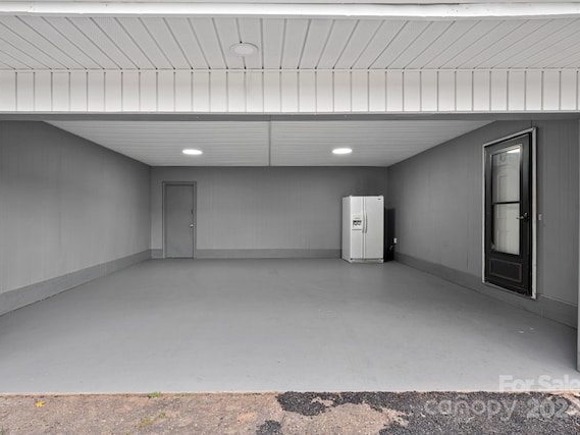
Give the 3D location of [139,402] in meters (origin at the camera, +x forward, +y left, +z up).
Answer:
(2.01, 0.95, -1.16)

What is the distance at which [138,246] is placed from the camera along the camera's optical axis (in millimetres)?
7552

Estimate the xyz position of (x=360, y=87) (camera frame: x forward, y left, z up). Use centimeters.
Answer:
(245, -52, 98)

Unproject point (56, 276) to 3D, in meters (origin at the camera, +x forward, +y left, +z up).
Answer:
(4.56, 3.36, -0.85)

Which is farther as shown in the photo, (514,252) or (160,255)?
(160,255)

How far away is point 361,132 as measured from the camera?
5122 mm

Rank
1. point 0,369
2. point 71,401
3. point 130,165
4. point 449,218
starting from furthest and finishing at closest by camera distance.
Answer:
point 130,165 → point 449,218 → point 0,369 → point 71,401

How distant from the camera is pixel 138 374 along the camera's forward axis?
2334 millimetres

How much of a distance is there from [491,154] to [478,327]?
2.51 metres

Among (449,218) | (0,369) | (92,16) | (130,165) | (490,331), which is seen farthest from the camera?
(130,165)

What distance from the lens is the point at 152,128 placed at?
4.72 meters

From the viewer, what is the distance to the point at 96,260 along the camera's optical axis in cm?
563

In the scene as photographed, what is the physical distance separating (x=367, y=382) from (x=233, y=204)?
675 centimetres

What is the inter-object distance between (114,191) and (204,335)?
4492 mm

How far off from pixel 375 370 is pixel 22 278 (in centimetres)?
425

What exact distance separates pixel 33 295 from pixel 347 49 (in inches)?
185

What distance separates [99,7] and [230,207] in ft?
22.9

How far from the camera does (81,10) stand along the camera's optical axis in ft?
5.35

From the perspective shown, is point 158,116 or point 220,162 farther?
point 220,162

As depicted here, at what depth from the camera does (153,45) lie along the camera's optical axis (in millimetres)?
2030

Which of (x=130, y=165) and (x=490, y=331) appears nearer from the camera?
(x=490, y=331)

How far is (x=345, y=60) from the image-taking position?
229 cm

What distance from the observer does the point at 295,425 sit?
6.01 ft
